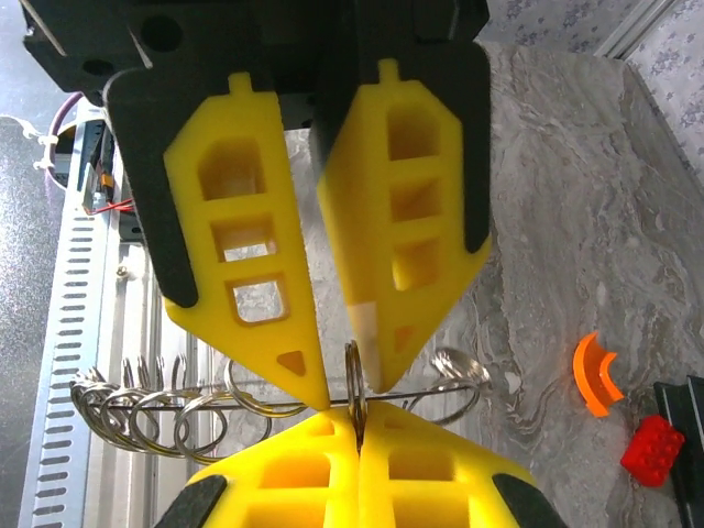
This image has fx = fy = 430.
Which of these two is further from the camera: pixel (54, 199), pixel (345, 490)?
Answer:
pixel (54, 199)
Please verify whether the lens is less than 3 cm from pixel (248, 99).
Answer:
no
How far away from the viewer does pixel (603, 245) sit in centimeters? Round it.
Answer:
55 cm
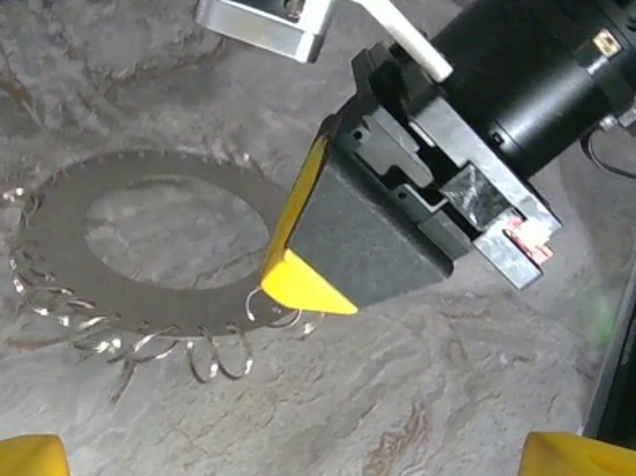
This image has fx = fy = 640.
Which of these two is further from the camera: pixel (117, 160), pixel (384, 57)?
Answer:
pixel (117, 160)
Please verify whether the lens is less than 20 cm from pixel (212, 155).
Answer:
no
How far away from the viewer does pixel (358, 122) sit in centimeters? Round it.
Answer:
20 cm
